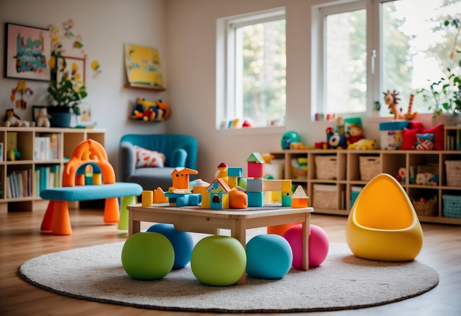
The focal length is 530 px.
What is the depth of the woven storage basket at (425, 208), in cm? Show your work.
Edges: (412, 205), (437, 205)
Physical span ≈ 20.8 cm
Apparent span = 437 - 412 = 25 px
Distance from the camera = focal length × physical span / apparent span = 530 × 20.8 / 25 = 441.0 cm
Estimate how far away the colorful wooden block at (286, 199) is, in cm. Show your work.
Edges: (286, 192), (286, 206)
Physical span ≈ 7.2 cm
Apparent span = 206 - 192 = 14 px
Distance from the camera = focal length × physical span / apparent span = 530 × 7.2 / 14 = 272.6 cm
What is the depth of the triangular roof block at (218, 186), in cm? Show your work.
Edges: (206, 190), (230, 189)
Physical span ≈ 11.5 cm
Apparent span = √((230 - 206)² + (190 - 189)²) = 24 px
Distance from the camera = focal length × physical span / apparent span = 530 × 11.5 / 24 = 254.0 cm
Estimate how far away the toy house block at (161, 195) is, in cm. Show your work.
Edges: (159, 187), (159, 203)
Physical span ≈ 8.6 cm
Apparent span = 203 - 187 = 16 px
Distance from the camera = focal length × physical span / apparent span = 530 × 8.6 / 16 = 284.9 cm
